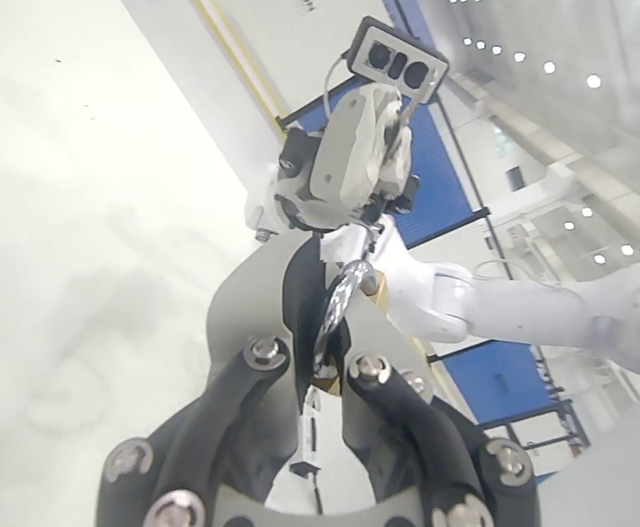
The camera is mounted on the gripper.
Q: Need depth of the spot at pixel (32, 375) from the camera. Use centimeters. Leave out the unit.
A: 27.0
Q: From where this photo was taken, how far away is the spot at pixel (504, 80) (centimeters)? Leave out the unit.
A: 723.6
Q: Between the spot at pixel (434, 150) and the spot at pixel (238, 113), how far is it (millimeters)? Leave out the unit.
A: 1563
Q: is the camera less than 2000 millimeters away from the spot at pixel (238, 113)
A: No
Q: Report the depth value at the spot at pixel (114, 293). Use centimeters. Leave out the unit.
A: 36.2
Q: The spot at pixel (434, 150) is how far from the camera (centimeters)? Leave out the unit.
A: 315.7
